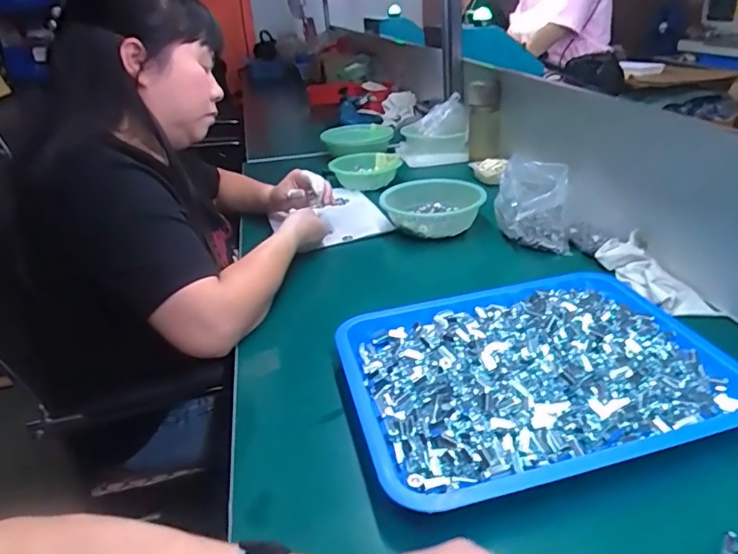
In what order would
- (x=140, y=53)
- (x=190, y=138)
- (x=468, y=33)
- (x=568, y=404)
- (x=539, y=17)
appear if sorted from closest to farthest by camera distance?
(x=568, y=404) < (x=140, y=53) < (x=190, y=138) < (x=468, y=33) < (x=539, y=17)

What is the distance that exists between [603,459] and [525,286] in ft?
0.964

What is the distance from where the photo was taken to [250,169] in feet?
4.728

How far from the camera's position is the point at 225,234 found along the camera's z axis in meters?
0.953

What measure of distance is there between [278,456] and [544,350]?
29.2 centimetres

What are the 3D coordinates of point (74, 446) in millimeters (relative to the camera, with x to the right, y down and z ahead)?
(-459, 264, 864)

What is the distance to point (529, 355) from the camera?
54.9 centimetres

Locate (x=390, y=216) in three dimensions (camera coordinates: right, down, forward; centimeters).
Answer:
(3.8, -10.7, 93.6)

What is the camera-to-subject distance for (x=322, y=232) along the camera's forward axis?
90.5cm

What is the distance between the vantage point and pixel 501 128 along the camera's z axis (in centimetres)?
122.7

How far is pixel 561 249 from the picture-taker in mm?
842

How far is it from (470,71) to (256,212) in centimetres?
76.6

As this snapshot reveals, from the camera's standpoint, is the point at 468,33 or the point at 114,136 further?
the point at 468,33

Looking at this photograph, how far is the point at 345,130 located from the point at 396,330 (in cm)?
90.2

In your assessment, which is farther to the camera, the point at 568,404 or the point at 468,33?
the point at 468,33

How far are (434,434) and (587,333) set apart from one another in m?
0.221

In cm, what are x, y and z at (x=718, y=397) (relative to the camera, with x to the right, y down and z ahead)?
(33.8, 11.6, 49.7)

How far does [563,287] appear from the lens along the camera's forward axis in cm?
69.1

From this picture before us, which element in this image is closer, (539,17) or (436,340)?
(436,340)

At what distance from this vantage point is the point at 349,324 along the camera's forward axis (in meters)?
0.660

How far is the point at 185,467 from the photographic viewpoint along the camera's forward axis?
92.4 centimetres

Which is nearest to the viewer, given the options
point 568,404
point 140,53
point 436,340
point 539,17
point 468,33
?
point 568,404

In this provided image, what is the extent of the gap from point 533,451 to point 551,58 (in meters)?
1.792
